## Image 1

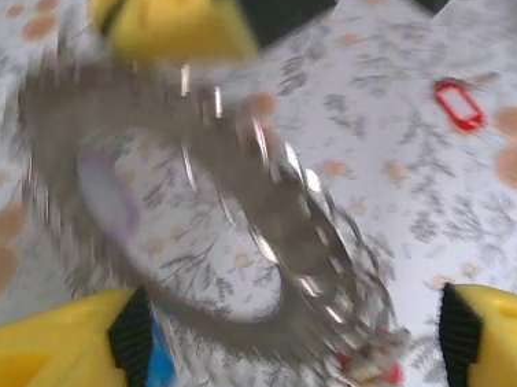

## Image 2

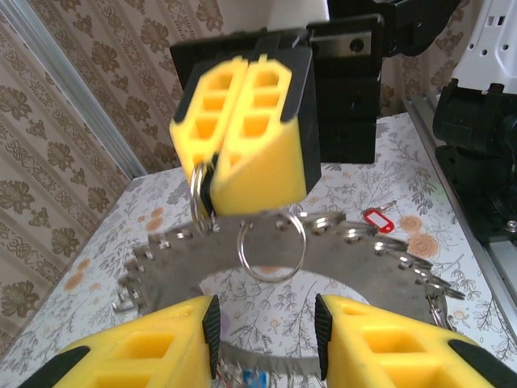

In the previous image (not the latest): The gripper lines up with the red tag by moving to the right.
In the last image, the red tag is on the right.
